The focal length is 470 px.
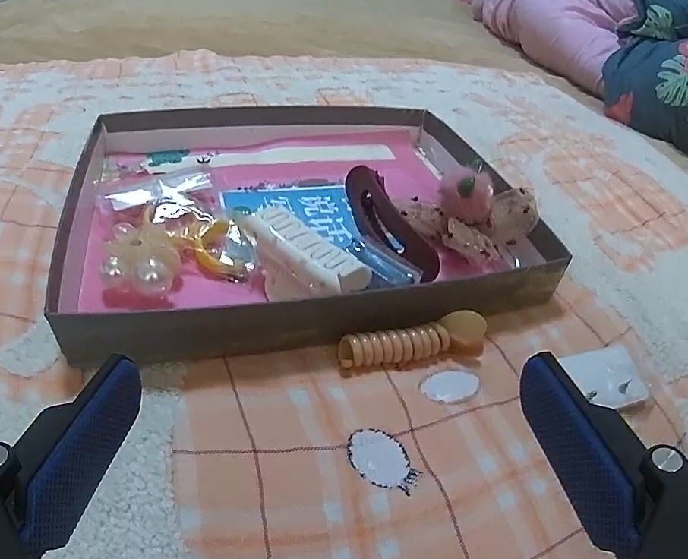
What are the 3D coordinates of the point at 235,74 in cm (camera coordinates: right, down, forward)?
(-13.1, -24.7, 51.7)

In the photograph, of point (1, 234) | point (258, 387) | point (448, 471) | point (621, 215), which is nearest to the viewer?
point (448, 471)

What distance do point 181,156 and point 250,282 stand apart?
162mm

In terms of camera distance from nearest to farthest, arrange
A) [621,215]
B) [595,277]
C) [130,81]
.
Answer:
[595,277]
[621,215]
[130,81]

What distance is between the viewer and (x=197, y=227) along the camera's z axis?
27.5 cm

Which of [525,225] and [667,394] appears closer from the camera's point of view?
[667,394]

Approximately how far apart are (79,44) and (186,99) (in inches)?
13.93

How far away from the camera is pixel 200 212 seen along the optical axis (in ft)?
0.92

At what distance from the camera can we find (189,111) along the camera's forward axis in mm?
359

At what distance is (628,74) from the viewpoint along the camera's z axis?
2.121 feet

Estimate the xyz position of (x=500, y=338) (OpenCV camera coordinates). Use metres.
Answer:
(0.094, 0.036, 0.269)

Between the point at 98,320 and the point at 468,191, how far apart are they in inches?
9.17

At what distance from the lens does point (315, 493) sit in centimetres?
18.0

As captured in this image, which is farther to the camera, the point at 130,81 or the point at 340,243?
the point at 130,81

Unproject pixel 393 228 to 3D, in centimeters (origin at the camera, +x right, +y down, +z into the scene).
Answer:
(3.2, -3.2, 29.8)

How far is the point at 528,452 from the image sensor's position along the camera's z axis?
0.677 ft

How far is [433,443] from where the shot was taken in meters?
0.21

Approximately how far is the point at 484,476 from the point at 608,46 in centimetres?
88.5

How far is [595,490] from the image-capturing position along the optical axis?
73 mm

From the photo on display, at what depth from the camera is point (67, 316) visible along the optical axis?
0.601 feet

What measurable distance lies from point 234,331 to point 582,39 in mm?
896

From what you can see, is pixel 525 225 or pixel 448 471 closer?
pixel 448 471

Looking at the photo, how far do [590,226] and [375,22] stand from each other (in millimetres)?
820
